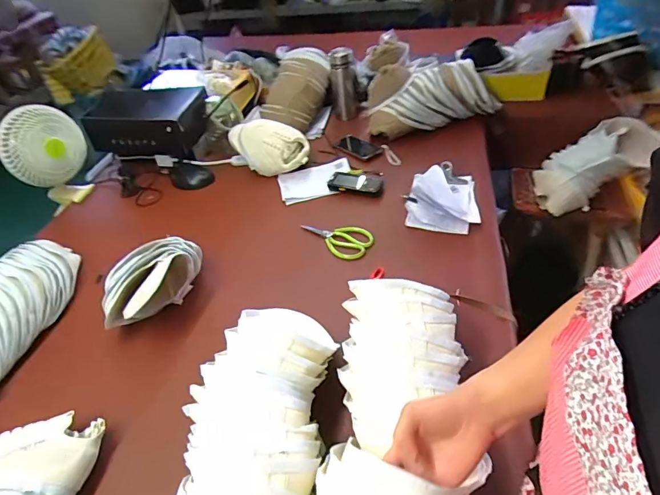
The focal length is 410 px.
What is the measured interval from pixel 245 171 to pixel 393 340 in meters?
0.804

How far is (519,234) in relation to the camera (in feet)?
4.739

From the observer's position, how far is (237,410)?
53.0 cm

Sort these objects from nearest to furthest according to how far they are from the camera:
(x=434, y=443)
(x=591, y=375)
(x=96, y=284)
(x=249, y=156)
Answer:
(x=591, y=375) < (x=434, y=443) < (x=96, y=284) < (x=249, y=156)

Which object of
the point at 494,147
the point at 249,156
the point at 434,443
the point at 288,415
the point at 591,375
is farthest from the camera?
the point at 494,147

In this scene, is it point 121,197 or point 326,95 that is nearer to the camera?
point 121,197

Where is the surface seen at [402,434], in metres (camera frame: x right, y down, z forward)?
(0.078, 0.201, 0.442)

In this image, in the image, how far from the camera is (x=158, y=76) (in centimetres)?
155.3

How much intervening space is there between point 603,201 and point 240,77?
123.3 centimetres

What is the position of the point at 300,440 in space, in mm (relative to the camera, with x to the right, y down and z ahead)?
(-38, 252, 536)

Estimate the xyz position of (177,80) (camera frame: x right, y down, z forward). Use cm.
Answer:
(-57.7, -63.0, 155.2)

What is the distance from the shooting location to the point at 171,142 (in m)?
1.214

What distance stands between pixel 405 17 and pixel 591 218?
167.7 cm

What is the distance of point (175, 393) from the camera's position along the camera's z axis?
0.754 metres

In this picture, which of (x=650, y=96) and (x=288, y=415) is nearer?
(x=288, y=415)

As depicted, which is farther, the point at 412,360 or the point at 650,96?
the point at 650,96

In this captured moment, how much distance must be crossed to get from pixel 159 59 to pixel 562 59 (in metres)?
1.817

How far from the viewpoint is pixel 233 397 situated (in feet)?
1.788

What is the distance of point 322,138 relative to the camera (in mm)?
1287

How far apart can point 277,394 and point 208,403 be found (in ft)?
0.316

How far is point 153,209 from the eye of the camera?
1186 mm

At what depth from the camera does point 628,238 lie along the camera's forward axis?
4.048ft

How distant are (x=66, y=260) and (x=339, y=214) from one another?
2.127ft
